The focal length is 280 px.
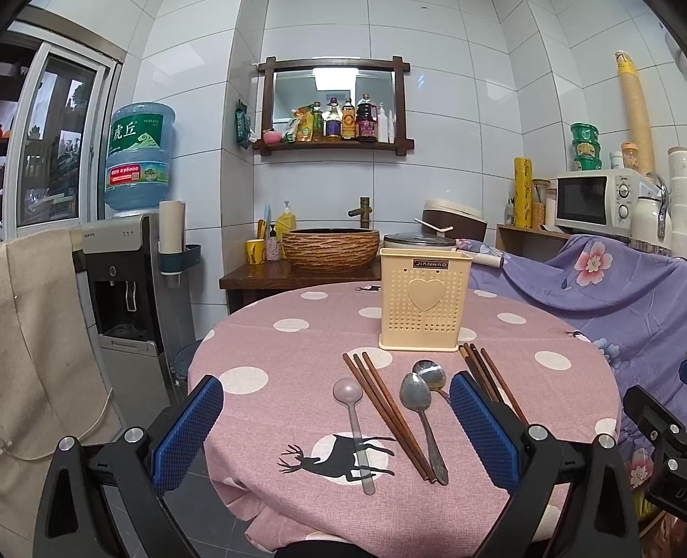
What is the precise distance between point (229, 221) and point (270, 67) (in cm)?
89.4

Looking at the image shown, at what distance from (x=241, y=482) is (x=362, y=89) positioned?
158.4 centimetres

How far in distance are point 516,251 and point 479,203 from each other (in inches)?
13.96

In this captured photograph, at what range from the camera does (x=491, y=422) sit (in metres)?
0.072

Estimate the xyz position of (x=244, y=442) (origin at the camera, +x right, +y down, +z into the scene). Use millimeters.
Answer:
(-99, 162, 235)

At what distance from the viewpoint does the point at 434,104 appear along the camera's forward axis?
1235 mm

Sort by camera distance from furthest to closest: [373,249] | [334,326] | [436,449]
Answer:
[373,249], [334,326], [436,449]

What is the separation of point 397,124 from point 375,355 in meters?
1.223

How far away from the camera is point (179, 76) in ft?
2.656

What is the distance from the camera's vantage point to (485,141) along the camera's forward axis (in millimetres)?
1279

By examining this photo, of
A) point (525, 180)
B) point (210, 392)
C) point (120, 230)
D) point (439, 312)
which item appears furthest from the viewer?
point (525, 180)

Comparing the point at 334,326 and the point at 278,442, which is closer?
the point at 278,442

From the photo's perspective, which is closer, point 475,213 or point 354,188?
point 475,213

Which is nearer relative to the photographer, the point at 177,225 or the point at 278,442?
the point at 278,442

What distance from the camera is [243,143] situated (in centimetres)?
102.2

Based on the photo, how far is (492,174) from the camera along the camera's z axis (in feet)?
4.331

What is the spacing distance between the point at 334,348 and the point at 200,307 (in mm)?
812

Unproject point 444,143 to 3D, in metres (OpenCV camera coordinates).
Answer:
(0.525, -0.714, 1.286)

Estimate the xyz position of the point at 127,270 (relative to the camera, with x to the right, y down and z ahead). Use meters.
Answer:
(-0.684, -0.038, 0.706)

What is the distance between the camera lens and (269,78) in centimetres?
116.3

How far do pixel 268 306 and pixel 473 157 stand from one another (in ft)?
4.288

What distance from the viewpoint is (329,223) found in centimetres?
137.5

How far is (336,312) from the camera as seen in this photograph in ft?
2.023
